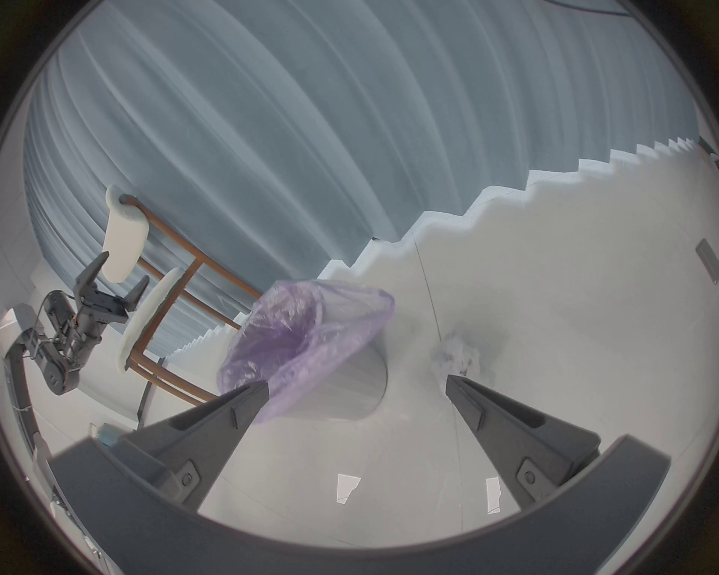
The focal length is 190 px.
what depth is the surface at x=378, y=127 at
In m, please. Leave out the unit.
0.408
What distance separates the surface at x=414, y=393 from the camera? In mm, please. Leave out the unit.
334
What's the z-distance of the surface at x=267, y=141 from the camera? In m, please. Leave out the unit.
0.382
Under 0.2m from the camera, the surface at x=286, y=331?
No.
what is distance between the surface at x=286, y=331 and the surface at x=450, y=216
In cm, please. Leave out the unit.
54.8
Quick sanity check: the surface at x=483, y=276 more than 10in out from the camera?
Yes.
